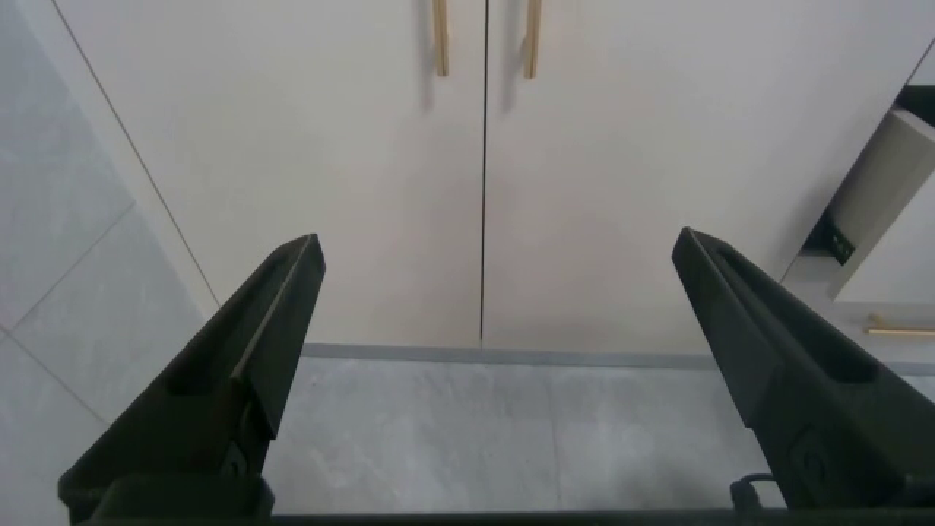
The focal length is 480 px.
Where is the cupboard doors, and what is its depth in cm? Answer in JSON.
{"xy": [628, 176], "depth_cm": 54.3}
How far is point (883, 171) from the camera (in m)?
0.497
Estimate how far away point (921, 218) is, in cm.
47.2
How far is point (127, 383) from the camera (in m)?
0.601
